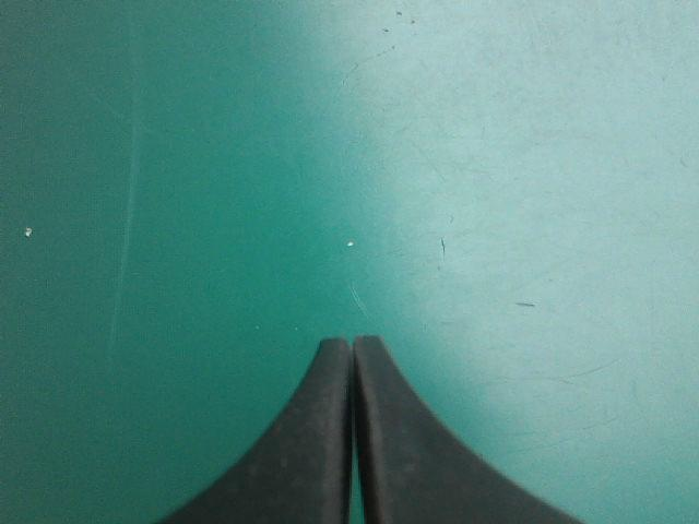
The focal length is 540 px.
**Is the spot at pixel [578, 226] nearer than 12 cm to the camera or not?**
no

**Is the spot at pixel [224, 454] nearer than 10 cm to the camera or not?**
no

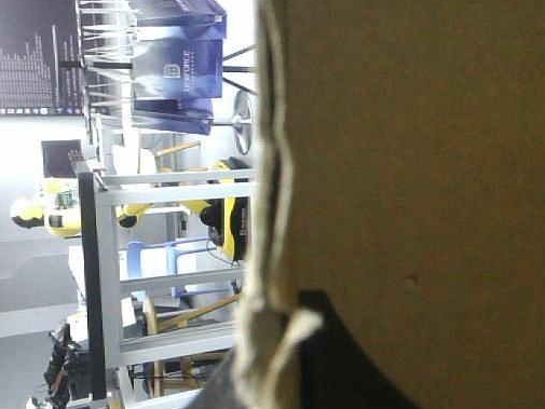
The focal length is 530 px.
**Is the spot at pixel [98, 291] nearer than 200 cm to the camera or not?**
no

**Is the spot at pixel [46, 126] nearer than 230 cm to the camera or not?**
no

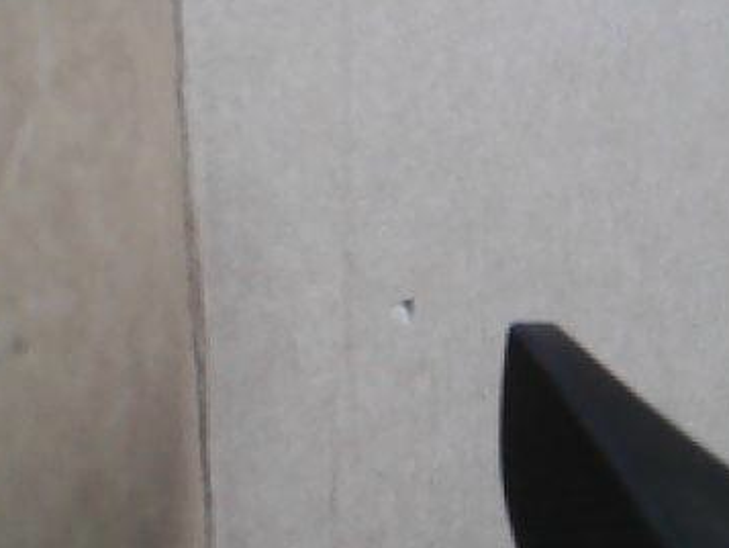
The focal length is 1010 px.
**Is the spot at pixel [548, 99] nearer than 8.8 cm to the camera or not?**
no

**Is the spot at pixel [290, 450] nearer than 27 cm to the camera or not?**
yes

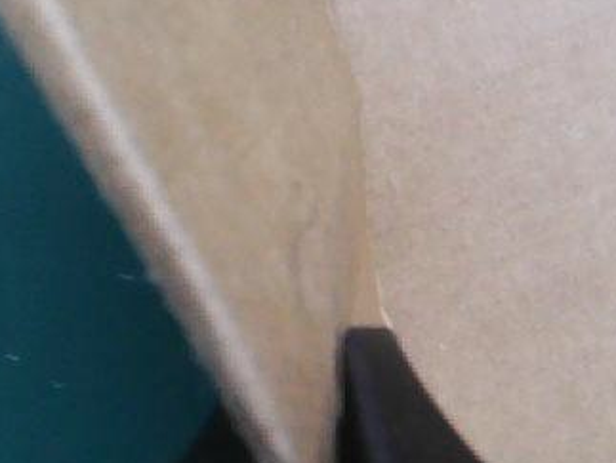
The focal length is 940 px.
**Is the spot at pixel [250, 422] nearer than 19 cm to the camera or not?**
yes

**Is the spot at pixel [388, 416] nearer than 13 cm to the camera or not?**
yes

